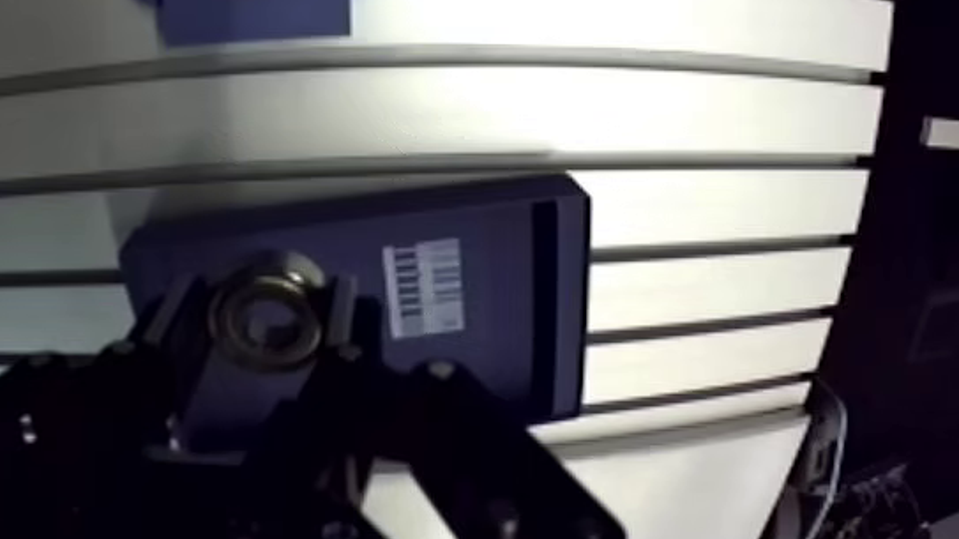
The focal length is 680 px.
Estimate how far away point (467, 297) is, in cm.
32.8
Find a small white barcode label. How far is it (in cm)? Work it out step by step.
Pixel: (422, 267)
Endpoints: (387, 292), (461, 284)
Size in pixels = sqrt((461 - 387)^2 + (292 - 284)^2) = 74 px
Physical size ≈ 3.6 cm
Depth = focal length * physical size / size in pixels = 680 * 3.6 / 74 = 33.1 cm
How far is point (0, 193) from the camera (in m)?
0.299
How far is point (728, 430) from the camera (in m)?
0.385
